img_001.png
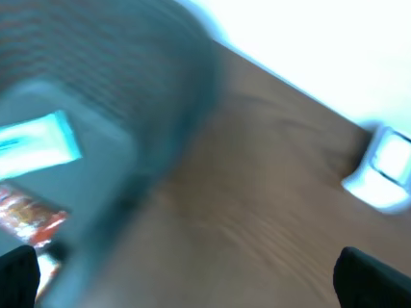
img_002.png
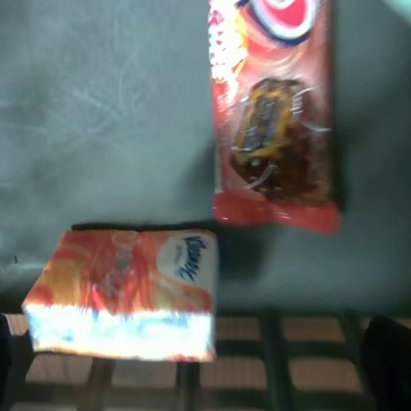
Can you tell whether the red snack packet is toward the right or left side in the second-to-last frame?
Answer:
left
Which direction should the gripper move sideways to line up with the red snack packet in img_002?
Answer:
right
